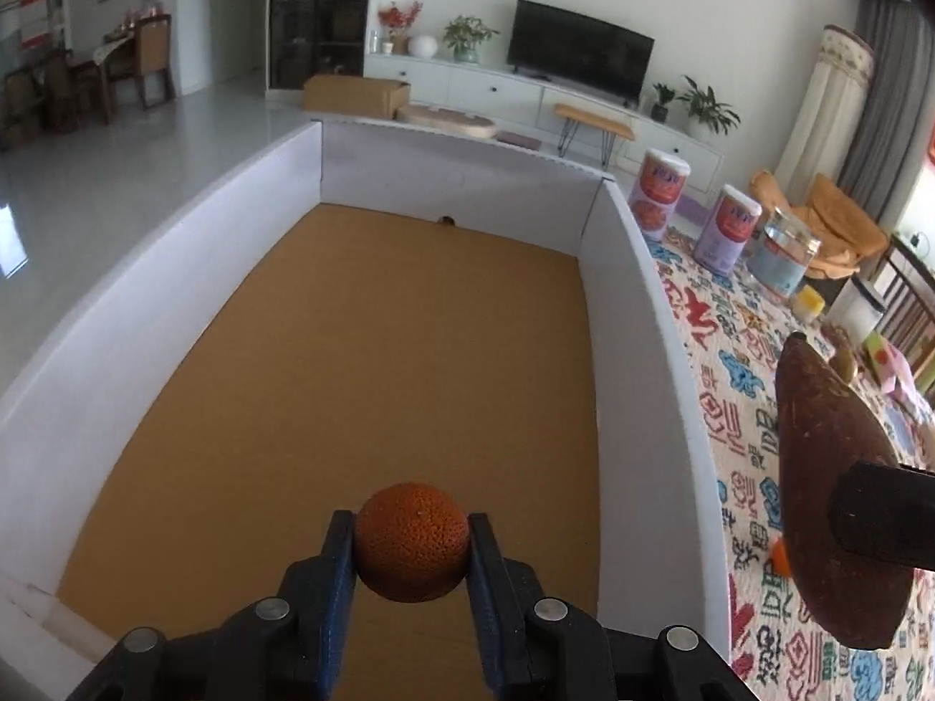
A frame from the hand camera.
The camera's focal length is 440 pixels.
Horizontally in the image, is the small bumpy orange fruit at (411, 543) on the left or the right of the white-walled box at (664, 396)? left
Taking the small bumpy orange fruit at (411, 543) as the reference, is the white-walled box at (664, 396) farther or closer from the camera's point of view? farther
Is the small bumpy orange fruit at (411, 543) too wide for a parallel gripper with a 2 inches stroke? no
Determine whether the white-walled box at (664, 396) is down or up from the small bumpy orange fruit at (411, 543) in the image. up
